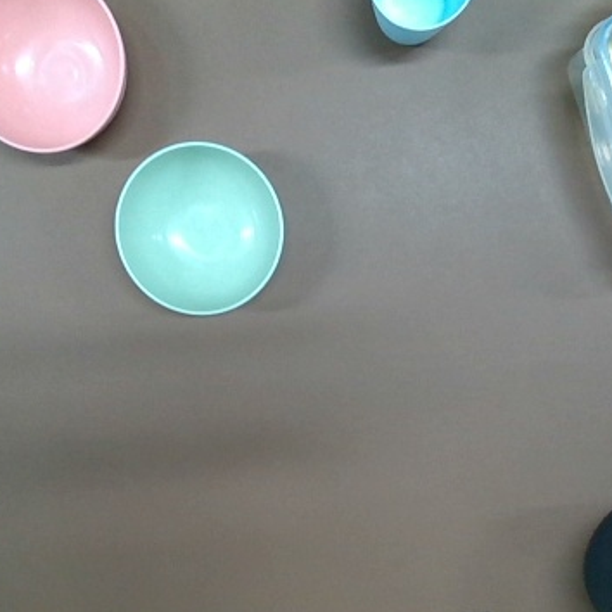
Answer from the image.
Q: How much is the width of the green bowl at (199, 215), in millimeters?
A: About 134 millimeters.
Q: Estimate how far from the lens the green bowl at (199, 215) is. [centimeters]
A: About 56.8 centimeters.
